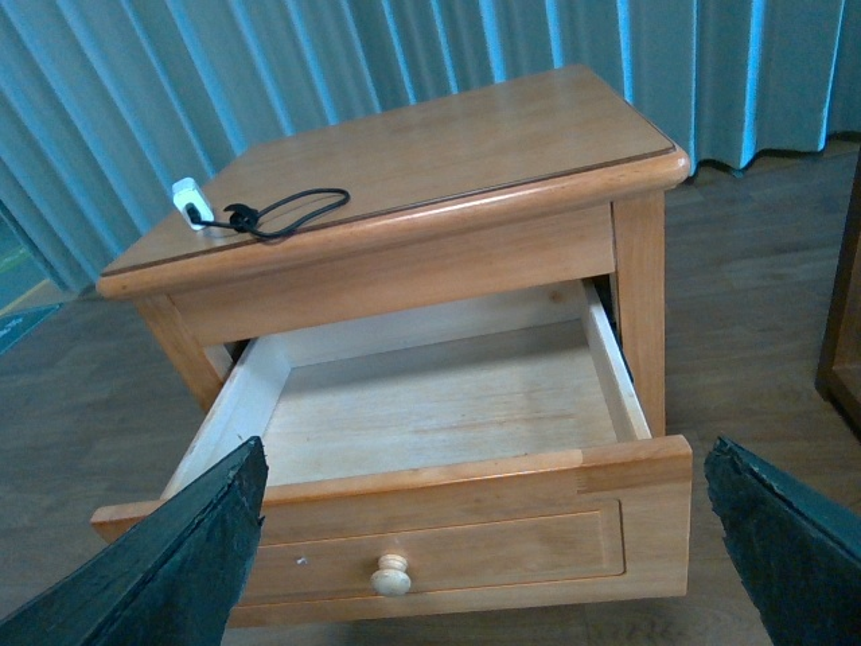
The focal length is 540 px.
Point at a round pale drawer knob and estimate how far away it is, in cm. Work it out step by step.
Location: (390, 579)
Edge pixels: (373, 575), (408, 575)
Apparent size = 408 - 373 = 35 px
Actual size ≈ 2.1 cm
Depth = focal length × actual size / apparent size = 540 × 2.1 / 35 = 32.4 cm
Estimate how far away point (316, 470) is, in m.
0.475
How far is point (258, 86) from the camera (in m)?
1.350
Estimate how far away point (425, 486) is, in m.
0.298
